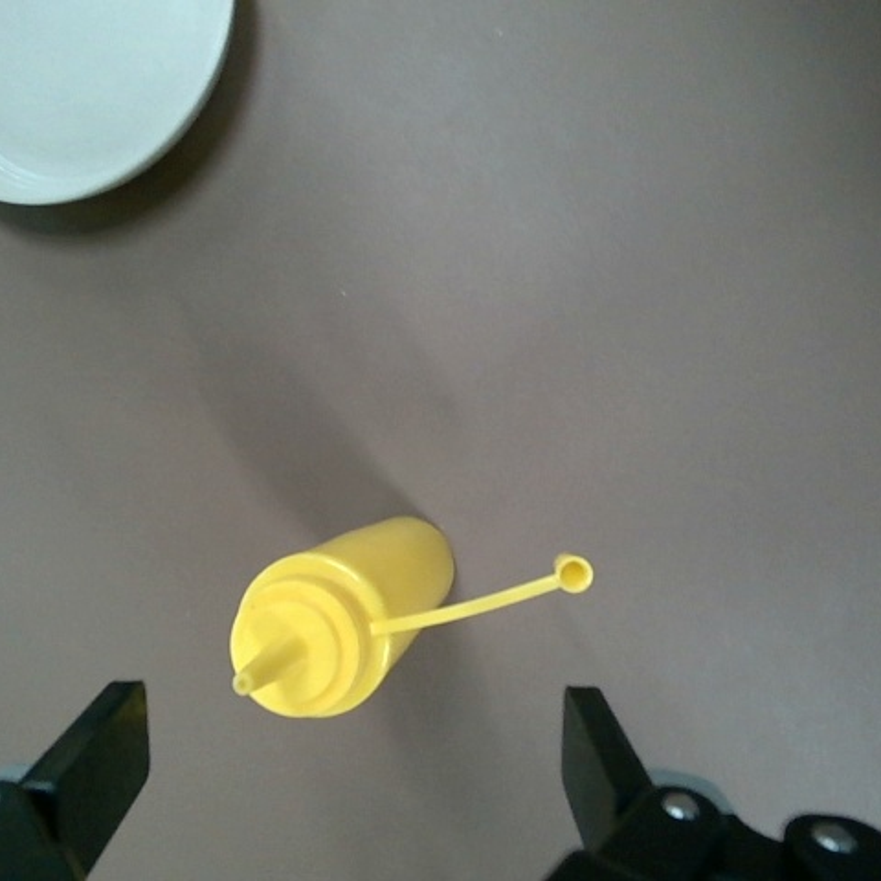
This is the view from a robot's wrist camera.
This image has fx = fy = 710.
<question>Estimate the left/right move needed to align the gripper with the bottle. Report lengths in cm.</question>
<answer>left 1.1 cm</answer>
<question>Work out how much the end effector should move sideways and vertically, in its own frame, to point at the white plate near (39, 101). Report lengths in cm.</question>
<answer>left 18.2 cm; up 21.5 cm</answer>
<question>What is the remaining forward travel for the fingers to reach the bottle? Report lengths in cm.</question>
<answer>2.9 cm</answer>
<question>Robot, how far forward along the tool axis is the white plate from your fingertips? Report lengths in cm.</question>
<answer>23.6 cm</answer>
